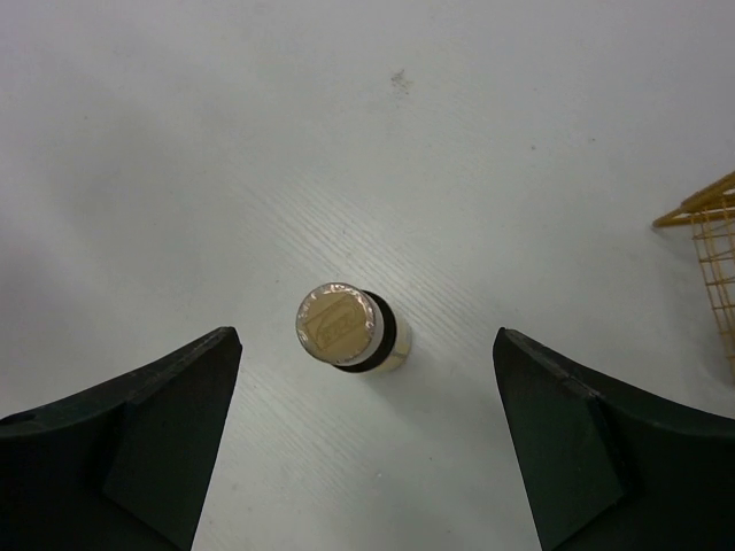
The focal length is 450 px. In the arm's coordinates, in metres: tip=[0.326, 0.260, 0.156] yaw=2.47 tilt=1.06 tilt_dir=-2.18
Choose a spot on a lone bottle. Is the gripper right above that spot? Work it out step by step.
Lone bottle: at (346, 327)
Going straight down, the gripper lands at: (364, 337)
Error right in the picture: about -0.007 m
Error up in the picture: about 0.004 m
Picture right, in the arm's axes = (cos(yaw), sin(yaw)) = (cos(2.47), sin(2.47)) = (-0.783, 0.622)
Picture up, in the arm's axes = (-sin(yaw), cos(yaw)) = (-0.622, -0.783)
Move = error right * picture right + error up * picture up = -0.007 * (-0.783, 0.622) + 0.004 * (-0.622, -0.783) = (0.003, -0.007) m
Target = tip + move = (0.326, 0.260) + (0.003, -0.007) = (0.329, 0.253) m
Length of the move = sqrt(0.003^2 + (-0.007)^2) = 0.008 m
Lined up (within 0.02 m)? 0.008 < 0.02, so yes
